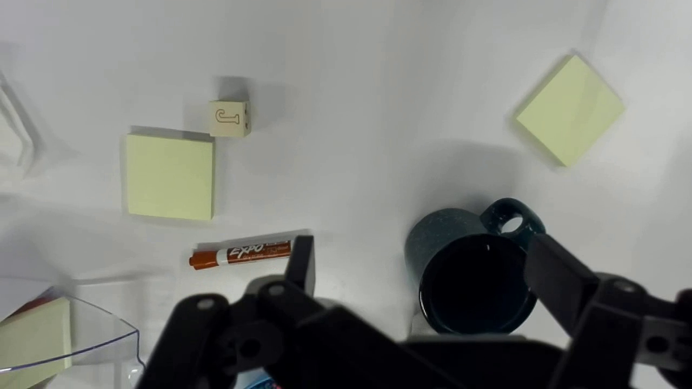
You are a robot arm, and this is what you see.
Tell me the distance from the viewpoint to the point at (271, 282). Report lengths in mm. Approx. 117 mm.
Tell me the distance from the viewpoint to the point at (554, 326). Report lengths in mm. Approx. 453 mm.
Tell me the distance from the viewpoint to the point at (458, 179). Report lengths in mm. Approx. 396 mm.
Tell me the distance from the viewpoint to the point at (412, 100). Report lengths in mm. Approx. 372 mm.
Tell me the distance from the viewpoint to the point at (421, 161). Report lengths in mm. Approx. 389 mm.
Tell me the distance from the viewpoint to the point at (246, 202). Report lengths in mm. Approx. 391 mm.
